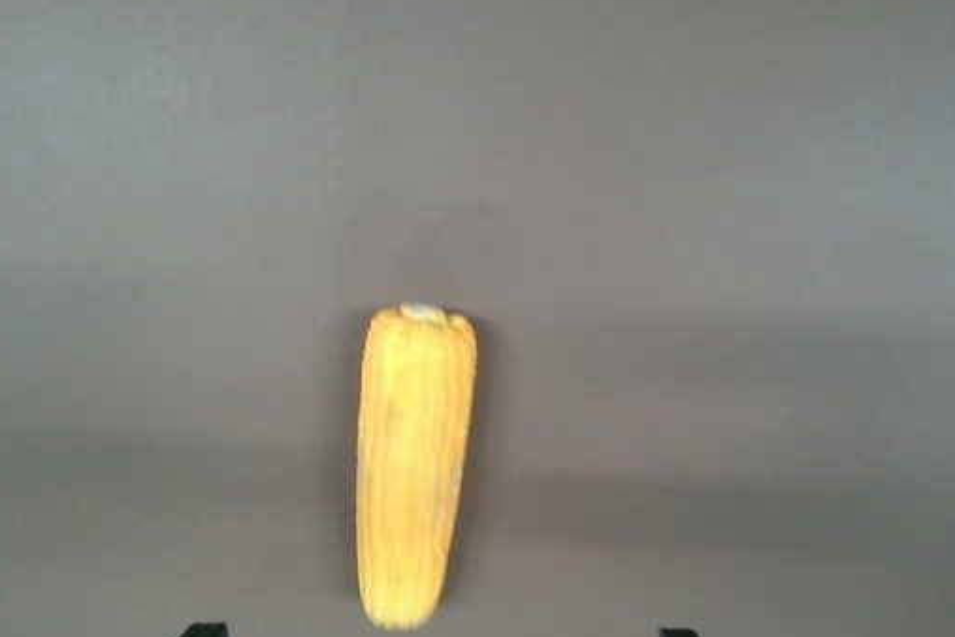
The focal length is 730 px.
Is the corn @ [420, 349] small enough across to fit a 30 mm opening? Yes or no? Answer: No
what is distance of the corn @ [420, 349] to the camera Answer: 316 mm
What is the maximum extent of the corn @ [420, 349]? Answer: 158 mm
